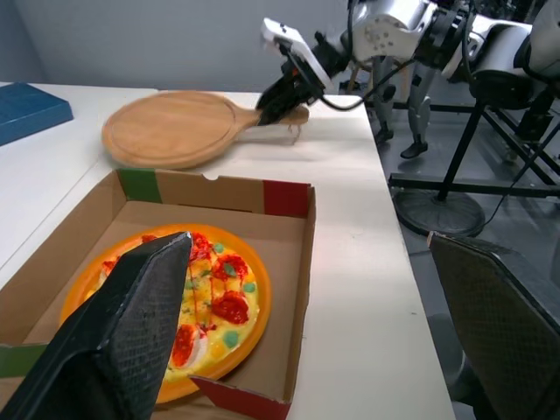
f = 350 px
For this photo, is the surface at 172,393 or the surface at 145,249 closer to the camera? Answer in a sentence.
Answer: The surface at 172,393 and the surface at 145,249 differ in depth, and the closer of them is the surface at 145,249.
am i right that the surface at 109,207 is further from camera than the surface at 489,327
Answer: yes
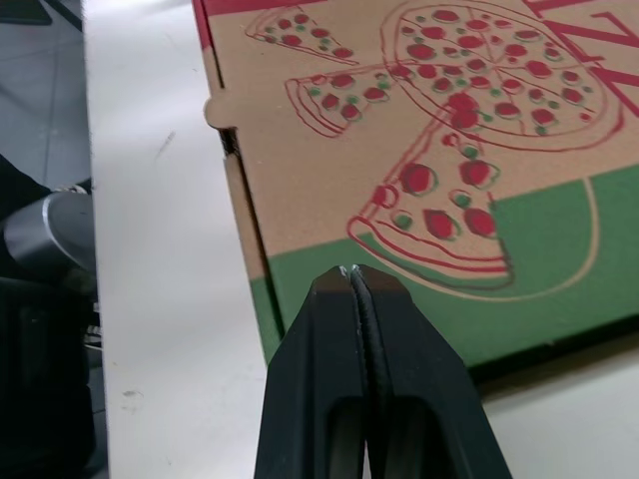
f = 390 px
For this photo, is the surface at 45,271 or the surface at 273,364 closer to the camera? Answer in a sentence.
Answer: The surface at 45,271 and the surface at 273,364 differ in depth, and the closer of them is the surface at 273,364.
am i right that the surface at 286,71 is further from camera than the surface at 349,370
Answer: yes
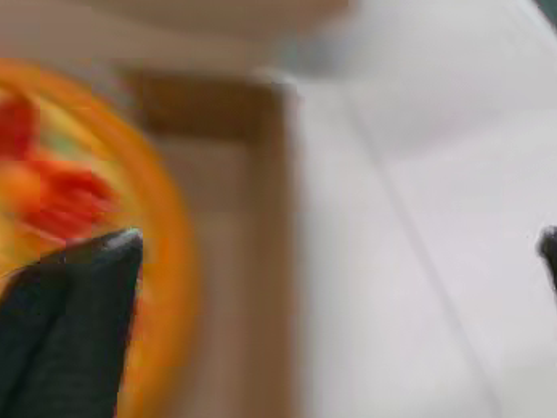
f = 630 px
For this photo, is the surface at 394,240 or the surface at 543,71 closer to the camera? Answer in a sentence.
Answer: The surface at 394,240 and the surface at 543,71 differ in depth, and the closer of them is the surface at 394,240.
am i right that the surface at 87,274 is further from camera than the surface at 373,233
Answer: no
